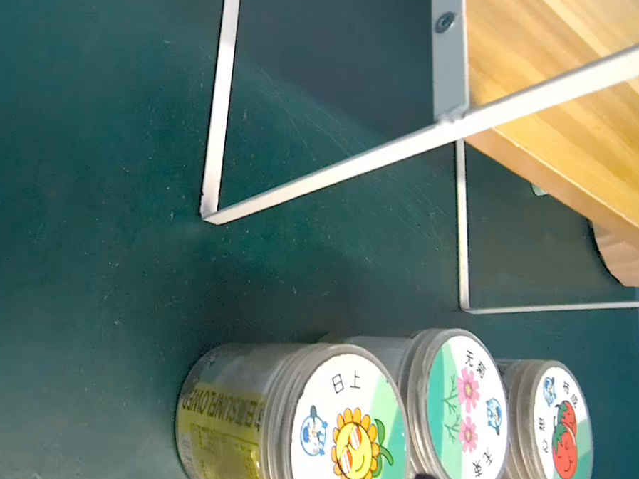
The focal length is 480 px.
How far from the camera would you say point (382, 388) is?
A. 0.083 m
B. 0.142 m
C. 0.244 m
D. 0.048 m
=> C.
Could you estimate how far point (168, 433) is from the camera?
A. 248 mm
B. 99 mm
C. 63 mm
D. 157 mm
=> A.
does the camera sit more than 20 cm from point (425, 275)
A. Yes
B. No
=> A.
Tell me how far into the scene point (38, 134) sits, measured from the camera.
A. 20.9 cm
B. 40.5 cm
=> A.
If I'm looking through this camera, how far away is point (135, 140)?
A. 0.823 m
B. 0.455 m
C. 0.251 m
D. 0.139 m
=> C.
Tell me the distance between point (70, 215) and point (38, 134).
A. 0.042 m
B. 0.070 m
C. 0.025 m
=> A.
